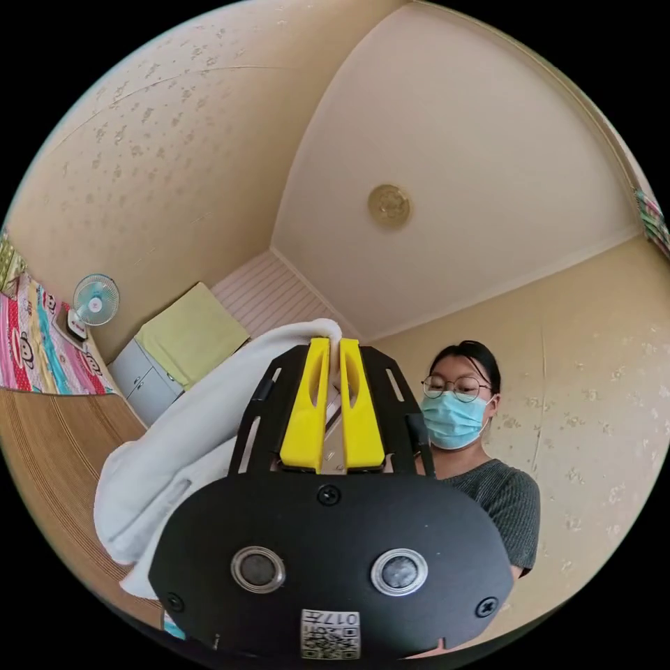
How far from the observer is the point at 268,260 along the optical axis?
2.784 meters

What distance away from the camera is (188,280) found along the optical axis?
1780 mm

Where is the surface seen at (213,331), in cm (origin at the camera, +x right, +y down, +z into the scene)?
(-148.7, -12.6, 204.3)

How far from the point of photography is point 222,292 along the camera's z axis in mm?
2378

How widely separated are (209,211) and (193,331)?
131.5 centimetres

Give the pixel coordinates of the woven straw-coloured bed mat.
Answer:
(49, 447)

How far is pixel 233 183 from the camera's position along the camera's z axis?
123.7 centimetres

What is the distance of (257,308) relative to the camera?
257.6 cm

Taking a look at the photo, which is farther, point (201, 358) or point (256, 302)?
point (256, 302)

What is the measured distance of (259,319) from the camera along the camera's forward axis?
2557mm

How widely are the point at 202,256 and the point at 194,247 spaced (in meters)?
0.221

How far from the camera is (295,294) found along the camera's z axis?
2899mm

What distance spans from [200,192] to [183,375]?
1783mm

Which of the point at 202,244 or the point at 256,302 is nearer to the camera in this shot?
the point at 202,244

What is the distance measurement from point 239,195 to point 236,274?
128.5 cm

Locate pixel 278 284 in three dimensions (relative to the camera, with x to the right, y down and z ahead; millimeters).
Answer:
(-914, -865, 2804)

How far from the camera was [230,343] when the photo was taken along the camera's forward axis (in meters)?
2.127

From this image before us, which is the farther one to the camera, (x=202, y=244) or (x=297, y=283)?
(x=297, y=283)
